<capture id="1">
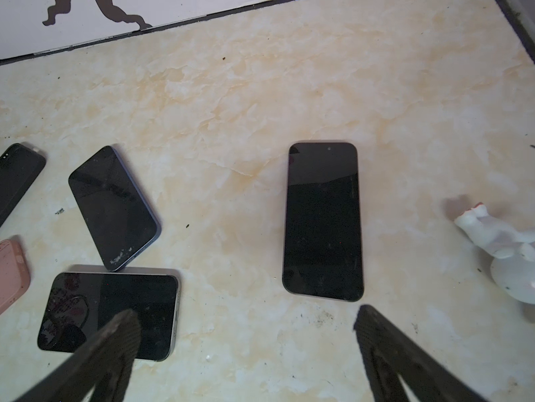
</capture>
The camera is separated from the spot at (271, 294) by 21.9 cm.
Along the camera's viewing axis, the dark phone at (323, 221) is 22.6 cm out.
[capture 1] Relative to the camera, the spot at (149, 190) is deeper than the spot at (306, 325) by 5.3 cm.
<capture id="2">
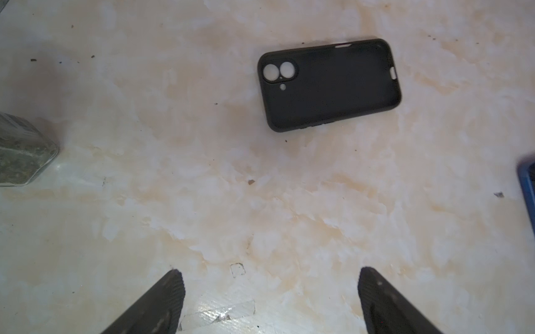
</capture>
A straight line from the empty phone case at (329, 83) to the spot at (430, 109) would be 12.3 cm long.
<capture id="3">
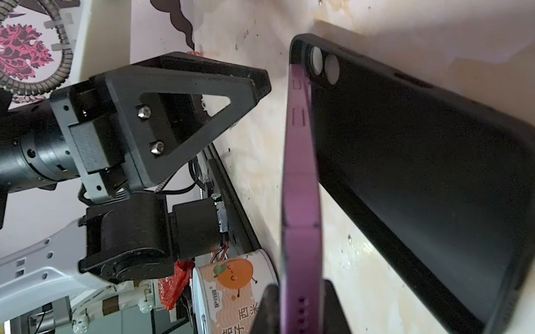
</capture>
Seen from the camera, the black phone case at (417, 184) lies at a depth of 13.2 cm.
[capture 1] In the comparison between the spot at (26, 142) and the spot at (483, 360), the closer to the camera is the spot at (483, 360).
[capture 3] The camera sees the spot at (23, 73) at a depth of 58.9 cm.
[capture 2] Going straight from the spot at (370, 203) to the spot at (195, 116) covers 19.6 cm.
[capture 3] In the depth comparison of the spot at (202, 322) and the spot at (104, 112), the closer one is the spot at (104, 112).
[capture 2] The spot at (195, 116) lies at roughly 20.3 cm from the camera.
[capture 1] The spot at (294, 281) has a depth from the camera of 21.4 cm.
